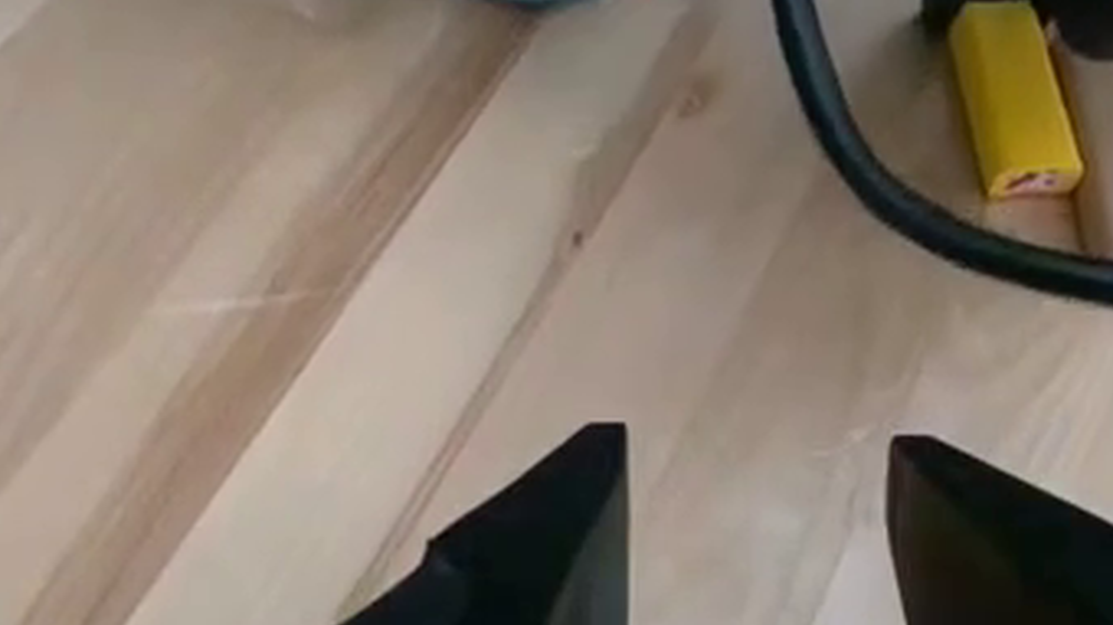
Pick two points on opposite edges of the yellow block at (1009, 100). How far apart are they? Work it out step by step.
Real size ≈ 2.6 cm
Edge pixels: (967, 112), (1058, 87)
Size in the image = √((1058 − 967)² + (112 − 87)²) = 94 px
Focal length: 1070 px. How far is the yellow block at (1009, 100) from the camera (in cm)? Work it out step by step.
Distance from the camera = focal length × real size ÷ size in the image = 1070 × 2.6 ÷ 94 = 29.6 cm
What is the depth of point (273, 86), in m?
0.309
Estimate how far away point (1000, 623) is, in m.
0.079
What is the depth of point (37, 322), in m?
0.274
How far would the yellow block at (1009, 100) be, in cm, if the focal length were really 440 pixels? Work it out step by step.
Distance from the camera = focal length × real size ÷ size in the image = 440 × 2.6 ÷ 94 = 12.2 cm
